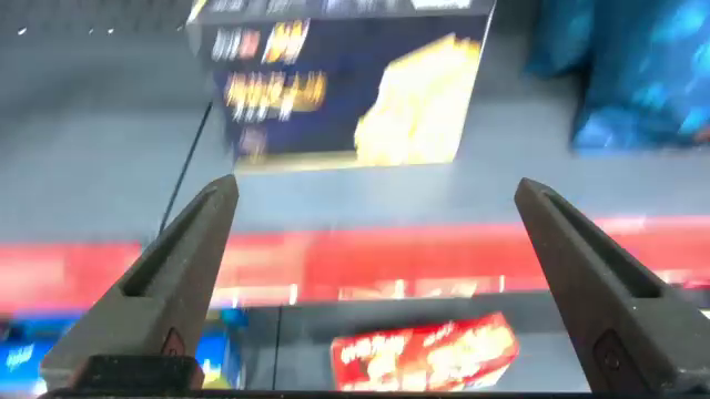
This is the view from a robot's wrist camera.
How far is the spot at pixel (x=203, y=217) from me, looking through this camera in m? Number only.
0.099

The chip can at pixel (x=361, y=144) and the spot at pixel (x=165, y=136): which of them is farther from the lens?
not in this picture

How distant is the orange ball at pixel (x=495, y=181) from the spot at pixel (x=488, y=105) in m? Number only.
no orange ball in this image

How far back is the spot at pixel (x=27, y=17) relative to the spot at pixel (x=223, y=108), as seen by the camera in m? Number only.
0.164

